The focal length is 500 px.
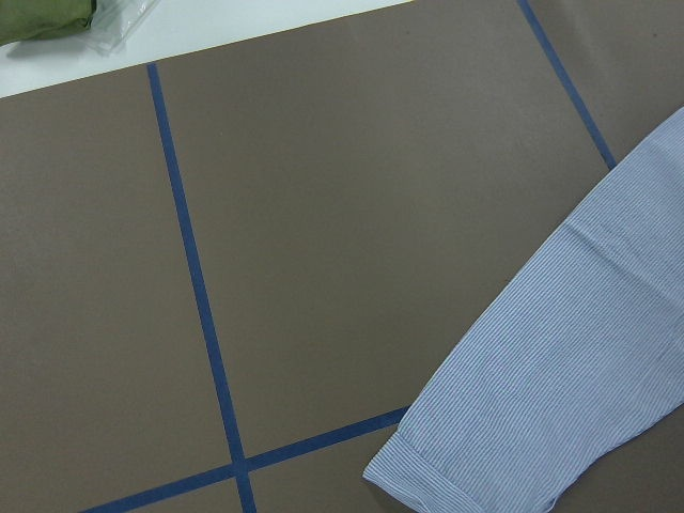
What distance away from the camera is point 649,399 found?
0.403m

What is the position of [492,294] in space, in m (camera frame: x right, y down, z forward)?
(0.130, 0.030, 0.433)

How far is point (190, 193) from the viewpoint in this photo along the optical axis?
459 millimetres

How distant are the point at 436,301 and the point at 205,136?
268 mm

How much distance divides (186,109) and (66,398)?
28.2 centimetres

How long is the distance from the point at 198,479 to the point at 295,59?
400 mm

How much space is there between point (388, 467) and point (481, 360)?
114 mm

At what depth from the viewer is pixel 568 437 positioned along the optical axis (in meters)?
0.391

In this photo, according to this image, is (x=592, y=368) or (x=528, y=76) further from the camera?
(x=528, y=76)

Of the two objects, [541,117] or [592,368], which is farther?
[541,117]

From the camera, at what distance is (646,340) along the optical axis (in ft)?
1.376

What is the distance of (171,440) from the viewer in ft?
1.276

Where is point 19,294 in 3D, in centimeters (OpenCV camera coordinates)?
(-27.7, 3.0, 42.5)

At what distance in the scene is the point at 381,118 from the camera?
488mm

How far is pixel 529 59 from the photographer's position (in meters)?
0.513

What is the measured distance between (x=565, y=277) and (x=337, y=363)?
0.214m

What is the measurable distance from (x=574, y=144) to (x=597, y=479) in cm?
29.9

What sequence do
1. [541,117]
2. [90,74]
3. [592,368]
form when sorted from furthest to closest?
1. [90,74]
2. [541,117]
3. [592,368]

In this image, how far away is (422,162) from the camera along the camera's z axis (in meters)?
0.472

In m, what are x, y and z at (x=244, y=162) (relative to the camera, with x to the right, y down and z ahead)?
(-0.093, -0.091, 0.470)

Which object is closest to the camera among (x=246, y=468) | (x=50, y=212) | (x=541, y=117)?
(x=246, y=468)

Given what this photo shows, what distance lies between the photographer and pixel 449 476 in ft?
1.248

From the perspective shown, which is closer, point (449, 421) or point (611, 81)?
point (449, 421)
